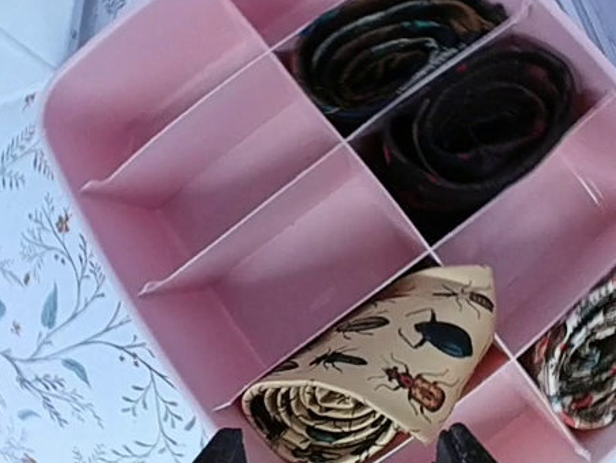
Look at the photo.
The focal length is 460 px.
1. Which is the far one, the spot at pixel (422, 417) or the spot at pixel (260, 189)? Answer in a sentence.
The spot at pixel (260, 189) is further.
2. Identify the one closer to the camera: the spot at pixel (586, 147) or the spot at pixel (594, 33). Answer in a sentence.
That's the spot at pixel (586, 147).
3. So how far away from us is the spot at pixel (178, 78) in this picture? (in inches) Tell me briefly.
10.2 inches from the camera.
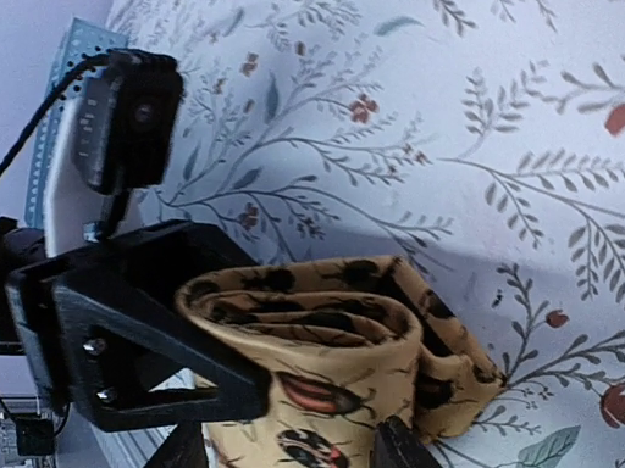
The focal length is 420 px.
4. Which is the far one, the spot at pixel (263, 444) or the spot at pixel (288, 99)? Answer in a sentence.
The spot at pixel (288, 99) is further.
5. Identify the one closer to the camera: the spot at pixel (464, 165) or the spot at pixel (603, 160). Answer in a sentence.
That's the spot at pixel (603, 160).
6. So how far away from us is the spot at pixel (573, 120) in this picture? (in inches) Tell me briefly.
4.1 inches from the camera.
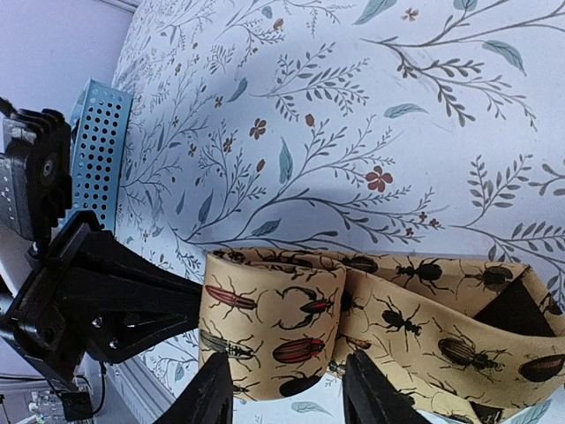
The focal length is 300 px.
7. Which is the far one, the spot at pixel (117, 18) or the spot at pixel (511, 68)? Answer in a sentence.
The spot at pixel (117, 18) is further.
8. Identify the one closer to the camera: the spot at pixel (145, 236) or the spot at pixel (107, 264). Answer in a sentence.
That's the spot at pixel (107, 264).
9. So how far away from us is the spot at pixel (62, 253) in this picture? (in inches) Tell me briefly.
5.3 inches from the camera.
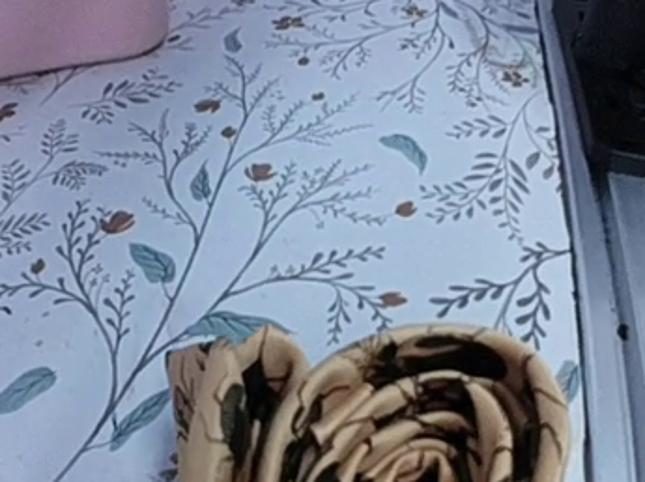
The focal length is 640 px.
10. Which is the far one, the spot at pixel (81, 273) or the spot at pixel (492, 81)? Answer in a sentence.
The spot at pixel (492, 81) is further.
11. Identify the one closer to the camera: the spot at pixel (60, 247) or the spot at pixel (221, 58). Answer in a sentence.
That's the spot at pixel (60, 247).
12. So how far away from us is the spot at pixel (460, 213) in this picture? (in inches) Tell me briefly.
8.8 inches from the camera.
